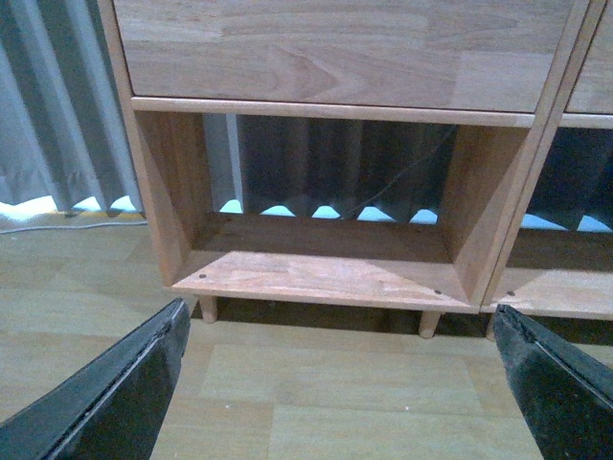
In this image, is the wood floor at x=335, y=403 over 2000 mm away from the camera? Return a boolean.

False

Checking: how far is pixel x=188, y=284 from my camera right now? Use a full sentence.

The range from the camera to pixel x=188, y=284 is 735 mm.

Not the pixel distance, the real one: how far is pixel x=416, y=84 from the wood floor at x=335, y=403? Use a full sentence.

As the crow flies, pixel x=416, y=84 to the wood floor at x=335, y=403 is 521 mm.

Pixel x=161, y=350: more than 100 mm from the lens or not? Return a boolean.

False

Let me know whether pixel x=83, y=421 is farther from the camera than 30 mm. Return a boolean.

True

Would you say pixel x=423, y=120 sits under 400 mm away from the camera? Return a boolean.

False

Is pixel x=87, y=32 nearer the camera than pixel x=605, y=288, or is it the reverse? Use a full sentence.

Between pixel x=87, y=32 and pixel x=605, y=288, the one closer to the camera is pixel x=605, y=288.

How far is pixel x=83, y=421 from pixel x=605, y=288? Use a full sentence.

The vector from pixel x=83, y=421 to pixel x=605, y=288 has a length of 907 mm.

